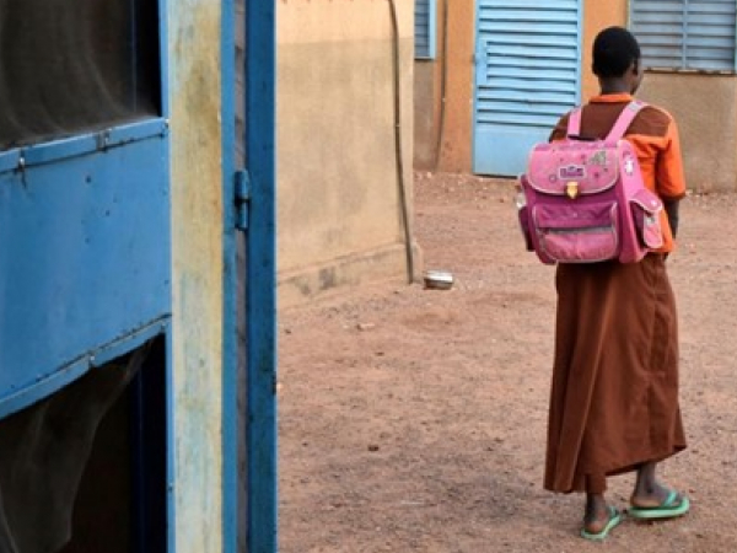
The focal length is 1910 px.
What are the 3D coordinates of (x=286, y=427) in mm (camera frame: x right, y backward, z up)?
(-318, -7446, -587)

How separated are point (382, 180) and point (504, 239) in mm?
1993

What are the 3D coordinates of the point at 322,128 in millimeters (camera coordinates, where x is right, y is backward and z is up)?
(-229, -9485, 735)

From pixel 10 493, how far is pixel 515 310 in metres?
6.71

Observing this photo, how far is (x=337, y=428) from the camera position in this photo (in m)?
7.42

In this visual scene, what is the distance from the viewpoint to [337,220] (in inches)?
381

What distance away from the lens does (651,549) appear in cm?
599

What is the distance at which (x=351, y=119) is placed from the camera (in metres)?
9.71

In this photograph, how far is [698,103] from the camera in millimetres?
13438

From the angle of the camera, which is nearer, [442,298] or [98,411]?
[98,411]

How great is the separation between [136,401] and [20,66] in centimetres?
78

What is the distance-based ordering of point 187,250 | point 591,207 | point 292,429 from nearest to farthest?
point 187,250, point 591,207, point 292,429

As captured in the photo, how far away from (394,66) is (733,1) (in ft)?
13.7

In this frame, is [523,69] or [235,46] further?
[523,69]

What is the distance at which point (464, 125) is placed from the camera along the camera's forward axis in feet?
47.2

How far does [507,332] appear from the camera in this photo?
910cm

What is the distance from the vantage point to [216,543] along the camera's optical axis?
161 inches

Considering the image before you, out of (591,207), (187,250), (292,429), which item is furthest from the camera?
(292,429)

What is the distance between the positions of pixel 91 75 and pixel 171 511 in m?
0.87

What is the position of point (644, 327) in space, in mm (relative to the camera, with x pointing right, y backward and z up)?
(847, -5861, -157)

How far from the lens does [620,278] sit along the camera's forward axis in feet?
19.1

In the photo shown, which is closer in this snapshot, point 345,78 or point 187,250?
point 187,250

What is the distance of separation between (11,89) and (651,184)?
10.4ft
